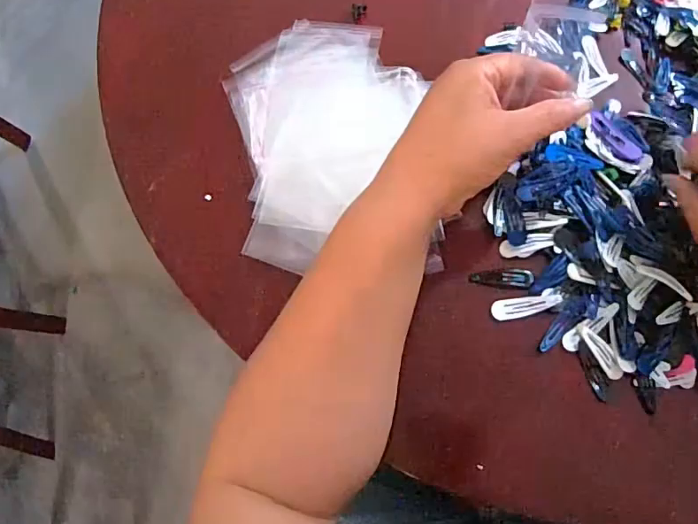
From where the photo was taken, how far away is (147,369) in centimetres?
123.0

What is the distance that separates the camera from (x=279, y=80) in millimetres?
424

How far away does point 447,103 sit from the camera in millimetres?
289

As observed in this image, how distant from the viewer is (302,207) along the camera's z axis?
38.6 centimetres

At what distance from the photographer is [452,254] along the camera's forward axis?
1.233 ft

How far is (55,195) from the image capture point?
1374 mm

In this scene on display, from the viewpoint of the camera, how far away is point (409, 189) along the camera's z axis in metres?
0.287
